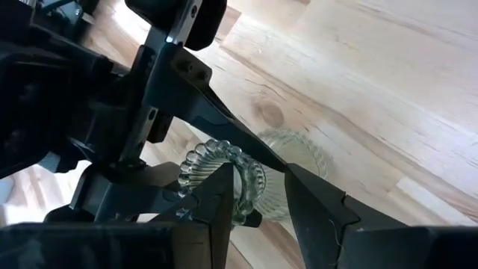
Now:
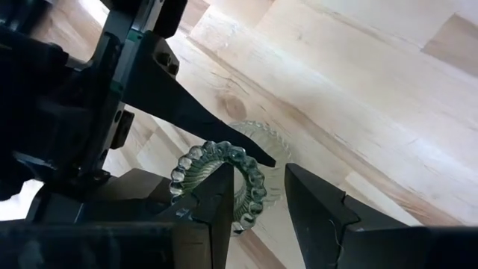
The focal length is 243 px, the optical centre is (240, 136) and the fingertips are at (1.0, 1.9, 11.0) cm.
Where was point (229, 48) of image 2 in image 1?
[263, 55]
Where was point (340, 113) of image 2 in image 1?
[385, 116]
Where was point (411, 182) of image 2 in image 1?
[475, 188]
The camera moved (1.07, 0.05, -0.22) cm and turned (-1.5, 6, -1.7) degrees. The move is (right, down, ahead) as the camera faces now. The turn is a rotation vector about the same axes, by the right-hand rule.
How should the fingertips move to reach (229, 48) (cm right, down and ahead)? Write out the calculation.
In image 1: (263, 55)
Lens distortion: small
Corrected for the turn = (263, 55) rotated by (1.5, -6, 1.7) degrees = (240, 49)
Parallax in x = 240 − 229 = 11 px
Pixels from centre = 240 − 240 = 0 px
Depth = (focal length × move right − pixels from centre × move ahead) ÷ parallax = (243 × 1.07 − 0 × (-0.22)) ÷ 11 = (260.01 − 0) ÷ 11 = 260.01 ÷ 11 = 23.6 cm
Right of the camera = (x − centre x) × depth ÷ focal length = (229 − 240) × 23.6 ÷ 243 = -1.1 cm
Down from the camera = (y − centre y) × depth ÷ focal length = (48 − 136) × 23.6 ÷ 243 = -8.5 cm
From the fingertips = (right, down, depth) − fingertips = (-1.1, -8.5, 23.6) − (1.0, 1.9, 11.0) = (-2.1, -10.4, 12.6) cm
Would the fingertips close on that exact spot? no
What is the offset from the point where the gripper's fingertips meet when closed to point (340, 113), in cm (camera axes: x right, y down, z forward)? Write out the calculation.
In image 1: (385, 116)
Lens distortion: small, but there's too little parallax to triangulate reliably
Estimated depth ≈ 18.6 cm
Right of the camera = (x − centre x) × depth ÷ focal length = (340 − 240) × 18.6 ÷ 243 = 7.7 cm
Down from the camera = (y − centre y) × depth ÷ focal length = (113 − 136) × 18.6 ÷ 243 = -1.8 cm
From the fingertips = (right, down, depth) − fingertips = (7.7, -1.8, 18.6) − (1.0, 1.9, 11.0) = (6.7, -3.7, 7.6) cm
Would the fingertips close on that exact spot? no
